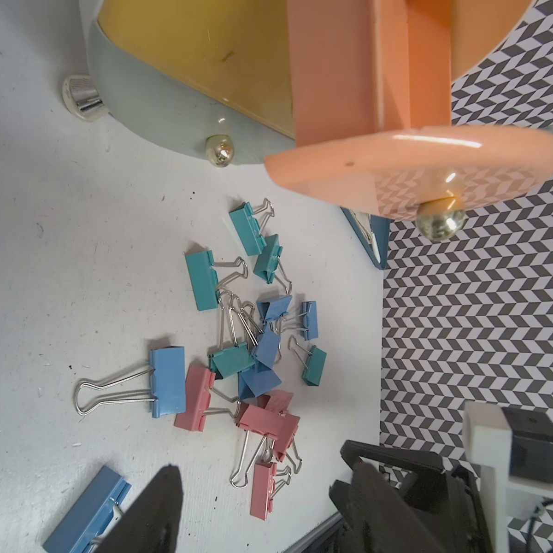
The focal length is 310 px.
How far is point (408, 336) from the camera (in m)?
0.798
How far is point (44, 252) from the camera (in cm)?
19.8
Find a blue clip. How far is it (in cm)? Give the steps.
Position in the image: (168, 358)
Edges: (150, 383), (185, 382)
Apparent size = √((185 − 150)² + (383 − 382)²) = 35 px
Actual size ≈ 2.8 cm
Depth = focal length × actual size / apparent size = 310 × 2.8 / 35 = 24.8 cm
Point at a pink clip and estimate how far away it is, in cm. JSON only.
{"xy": [199, 379], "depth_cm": 28.0}
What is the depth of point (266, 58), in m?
0.160
